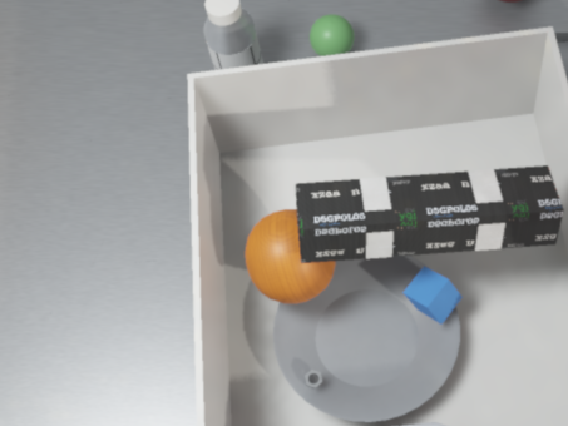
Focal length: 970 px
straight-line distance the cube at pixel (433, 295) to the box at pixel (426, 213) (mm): 81
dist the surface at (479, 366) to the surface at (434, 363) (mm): 38
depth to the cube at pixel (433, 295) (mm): 752
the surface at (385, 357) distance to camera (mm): 782
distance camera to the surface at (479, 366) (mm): 773
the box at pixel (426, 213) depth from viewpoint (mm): 702
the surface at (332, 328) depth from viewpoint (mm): 799
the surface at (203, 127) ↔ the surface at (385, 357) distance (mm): 244
